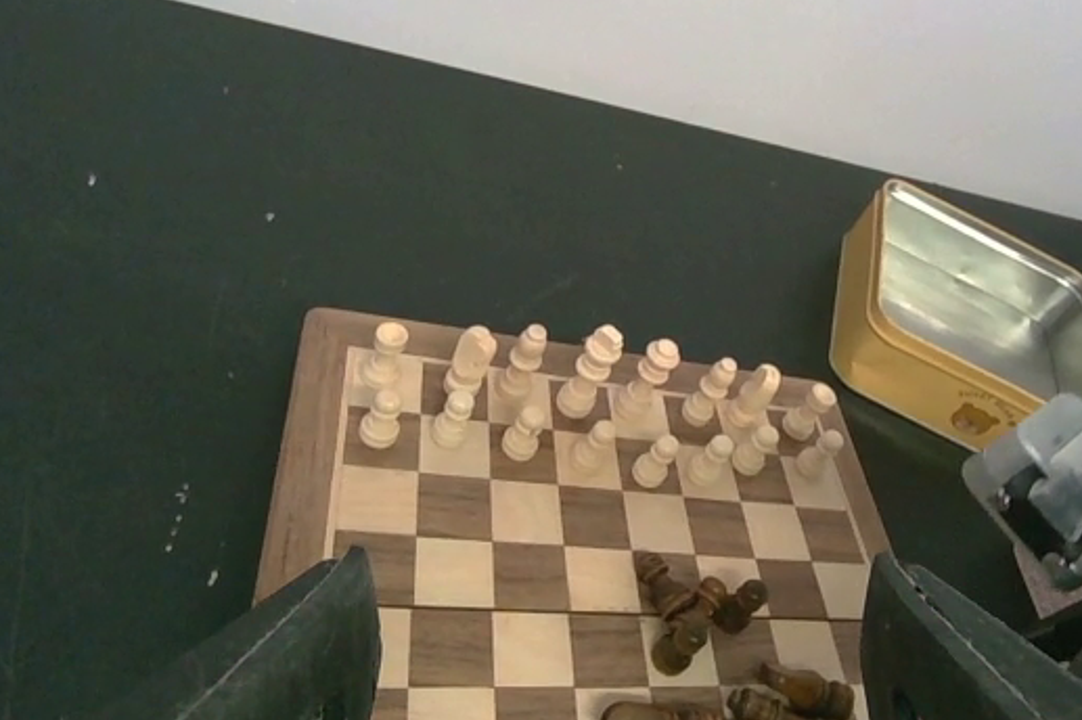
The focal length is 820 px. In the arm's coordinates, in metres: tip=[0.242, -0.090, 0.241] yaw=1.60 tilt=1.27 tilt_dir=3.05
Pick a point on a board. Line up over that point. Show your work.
Board: at (497, 553)
Where the gripper would land: below the image
Offset right in the image ≈ 0.027 m
Offset up in the image ≈ 0.126 m
Image right, in the arm's axes = (cos(yaw), sin(yaw)) = (cos(1.60), sin(1.60)) = (-0.029, 1.000)
Image up, in the arm's axes = (-sin(yaw), cos(yaw)) = (-1.000, -0.029)
Move = offset right · image right + offset up · image up = 0.027 · (-0.029, 1.000) + 0.126 · (-1.000, -0.029) = (-0.127, 0.023) m
Goal = tip + move = (0.242, -0.090) + (-0.127, 0.023) = (0.115, -0.067) m
Length of the move = √((-0.127)² + 0.023²) = 0.129 m
Lined up to begin with (within 0.02 m)? 0.129 ≥ 0.02, so no
